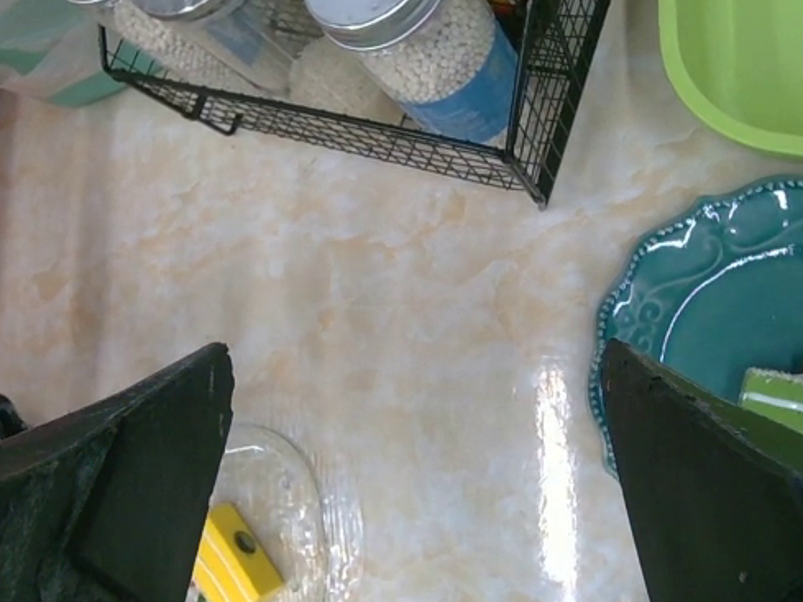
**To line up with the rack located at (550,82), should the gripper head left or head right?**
right

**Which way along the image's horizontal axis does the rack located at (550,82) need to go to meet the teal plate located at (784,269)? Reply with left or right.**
right

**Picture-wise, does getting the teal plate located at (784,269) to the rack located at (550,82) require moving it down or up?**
up

